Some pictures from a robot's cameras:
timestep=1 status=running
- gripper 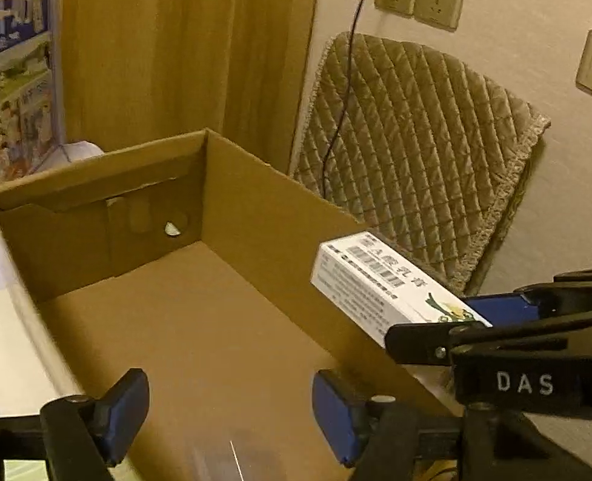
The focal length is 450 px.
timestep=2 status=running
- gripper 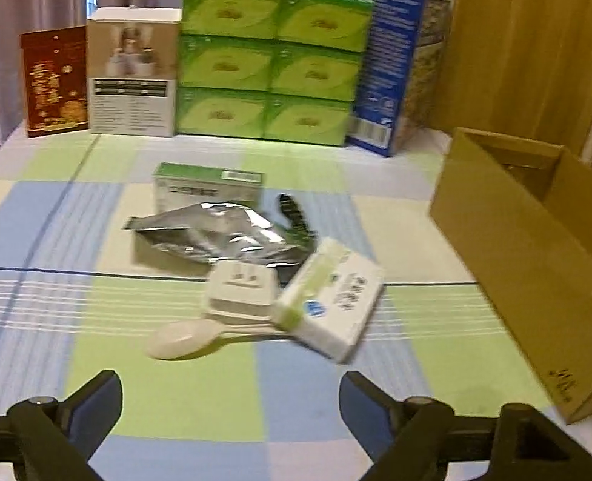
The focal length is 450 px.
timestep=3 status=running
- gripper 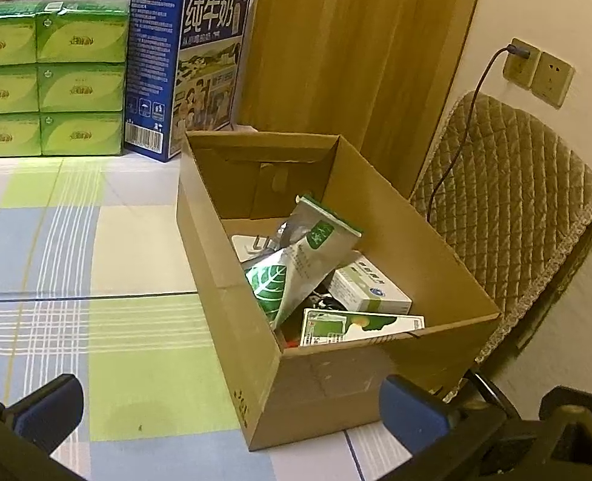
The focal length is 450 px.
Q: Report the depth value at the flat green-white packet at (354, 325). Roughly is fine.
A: 16 inches.
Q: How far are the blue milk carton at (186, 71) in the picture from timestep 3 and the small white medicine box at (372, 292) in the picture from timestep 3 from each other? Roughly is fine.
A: 17 inches.
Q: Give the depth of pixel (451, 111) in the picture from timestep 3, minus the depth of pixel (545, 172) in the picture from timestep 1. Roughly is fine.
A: 12 inches.
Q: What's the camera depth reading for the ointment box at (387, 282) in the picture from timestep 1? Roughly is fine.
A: 9 inches.
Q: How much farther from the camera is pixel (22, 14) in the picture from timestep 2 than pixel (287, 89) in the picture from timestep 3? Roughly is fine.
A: 14 inches.
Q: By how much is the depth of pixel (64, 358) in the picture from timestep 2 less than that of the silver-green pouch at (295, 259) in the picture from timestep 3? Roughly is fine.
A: 5 inches.
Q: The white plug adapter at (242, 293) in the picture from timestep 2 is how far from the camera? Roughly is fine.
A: 15 inches.
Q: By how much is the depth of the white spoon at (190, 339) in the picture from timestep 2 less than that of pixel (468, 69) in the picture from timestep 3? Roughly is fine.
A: 24 inches.
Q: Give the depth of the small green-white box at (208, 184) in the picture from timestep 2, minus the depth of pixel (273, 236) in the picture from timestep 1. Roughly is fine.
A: 3 inches.
